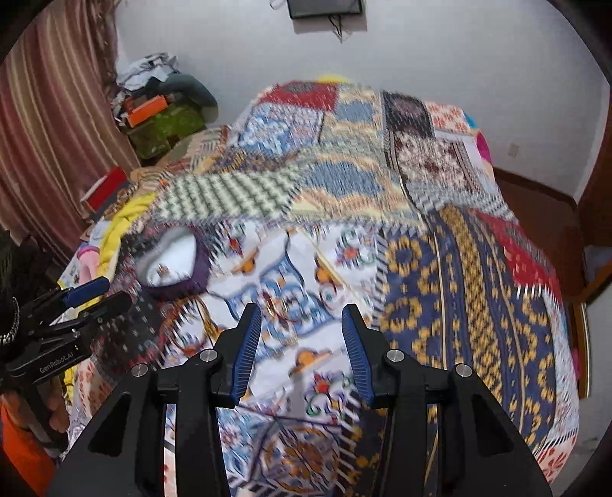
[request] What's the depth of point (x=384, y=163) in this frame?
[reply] 17.5 in
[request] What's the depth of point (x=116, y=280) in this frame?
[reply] 11.1 in
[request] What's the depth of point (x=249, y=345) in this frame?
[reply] 3.6 in
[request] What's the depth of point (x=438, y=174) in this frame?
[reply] 17.3 in
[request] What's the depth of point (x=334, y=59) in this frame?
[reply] 40.2 in
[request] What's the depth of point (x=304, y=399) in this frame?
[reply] 6.6 in
